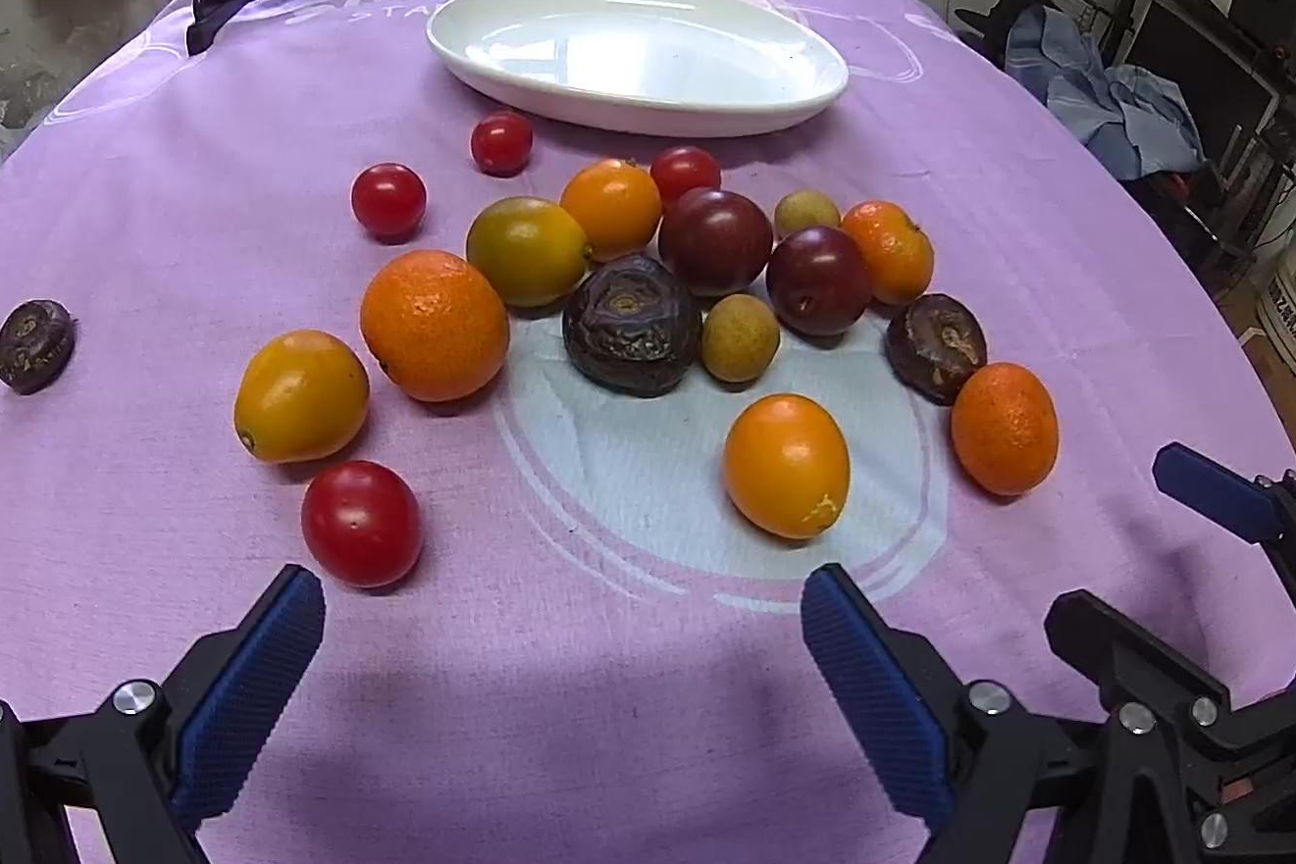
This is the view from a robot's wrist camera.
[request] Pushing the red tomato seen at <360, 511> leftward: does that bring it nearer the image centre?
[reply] no
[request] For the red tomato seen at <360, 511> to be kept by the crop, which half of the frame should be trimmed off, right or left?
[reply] right
